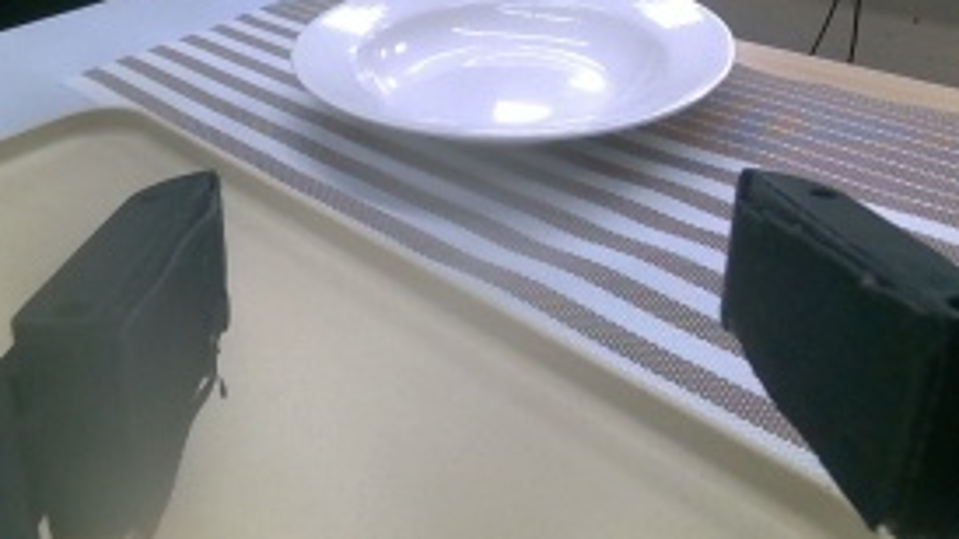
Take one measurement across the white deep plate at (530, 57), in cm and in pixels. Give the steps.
Real size ~ 20.1 cm
Edges: (295, 56), (733, 56)
Size in the image = 733 - 295 = 438 px
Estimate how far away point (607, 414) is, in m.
0.209
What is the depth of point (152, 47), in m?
0.484
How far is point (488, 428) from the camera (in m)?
0.208
